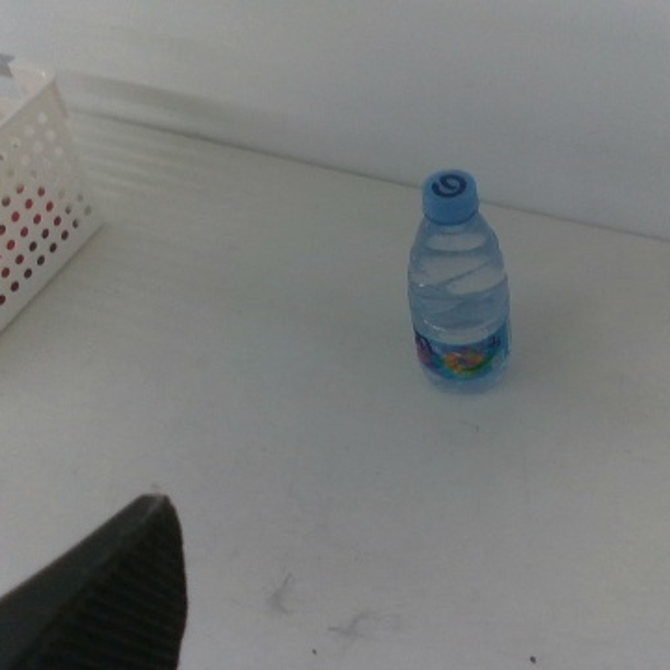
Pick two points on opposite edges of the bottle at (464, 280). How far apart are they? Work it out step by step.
Actual size ≈ 6.0 cm
Edges: (407, 286), (505, 277)
Size in pixels = √((505 − 407)² + (286 − 277)²) = 98 px
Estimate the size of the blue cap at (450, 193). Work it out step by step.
Actual size ≈ 3.0 cm
Edges: (450, 170), (450, 224)
Size in pixels = 224 − 170 = 54 px
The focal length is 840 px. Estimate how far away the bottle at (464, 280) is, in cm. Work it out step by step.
Distance from the camera = focal length × actual size ÷ size in pixels = 840 × 6.0 ÷ 98 = 51.4 cm
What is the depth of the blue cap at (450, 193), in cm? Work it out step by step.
Distance from the camera = focal length × actual size ÷ size in pixels = 840 × 3.0 ÷ 54 = 46.7 cm
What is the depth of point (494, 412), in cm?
58.5
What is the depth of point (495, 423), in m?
0.58
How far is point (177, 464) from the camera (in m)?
0.58
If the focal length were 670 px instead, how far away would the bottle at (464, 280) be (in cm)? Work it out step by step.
Distance from the camera = focal length × actual size ÷ size in pixels = 670 × 6.0 ÷ 98 = 41.0 cm
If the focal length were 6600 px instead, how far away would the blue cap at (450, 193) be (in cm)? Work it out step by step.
Distance from the camera = focal length × actual size ÷ size in pixels = 6600 × 3.0 ÷ 54 = 366.7 cm
